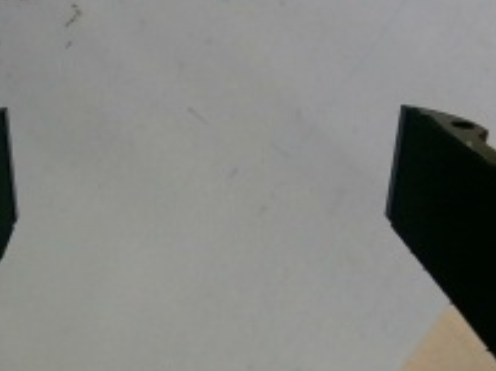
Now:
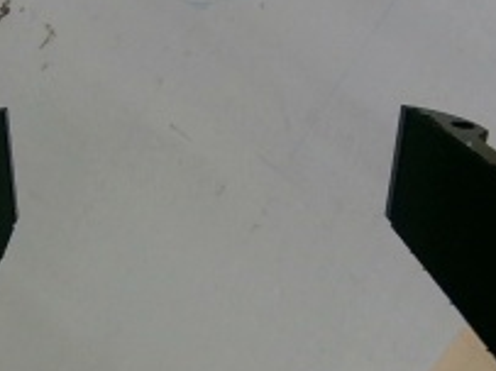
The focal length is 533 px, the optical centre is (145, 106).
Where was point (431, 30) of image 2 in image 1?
[432, 37]
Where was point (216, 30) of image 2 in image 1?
[237, 22]
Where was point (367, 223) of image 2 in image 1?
[367, 210]
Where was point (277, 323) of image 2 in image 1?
[278, 301]
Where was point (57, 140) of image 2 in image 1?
[76, 116]
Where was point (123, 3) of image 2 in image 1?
out of view
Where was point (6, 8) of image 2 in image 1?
out of view
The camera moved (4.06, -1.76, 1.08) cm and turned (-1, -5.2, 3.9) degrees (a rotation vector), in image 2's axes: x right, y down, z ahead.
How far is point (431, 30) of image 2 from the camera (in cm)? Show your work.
Same point in image 1: (432, 37)
Lens distortion: small
Corrected for the turn = (432, 37) rotated by (1, 5.2, -3.9) degrees = (493, 1)
Disparity in x = 493 - 431 = 62 px
Pixels from centre = 493 - 145 = 348 px
Depth = (focal length * move right - pixels from centre * move ahead) / disparity = (533 * 4.06 - 348 * 1.08) / 62 = (2163.98 - 375.84) / 62 = 1788.14 / 62 = 28.8 cm
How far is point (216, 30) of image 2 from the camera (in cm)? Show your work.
Same point in image 1: (237, 22)
Lens distortion: small
Corrected for the turn = (237, 22) rotated by (1, 5.2, -3.9) degrees = (282, 3)
Disparity in x = 282 - 216 = 66 px
Pixels from centre = 282 - 145 = 137 px
Depth = (focal length * move right - pixels from centre * move ahead) / disparity = (533 * 4.06 - 137 * 1.08) / 66 = (2163.98 - 147.96) / 66 = 2016.02 / 66 = 30.5 cm
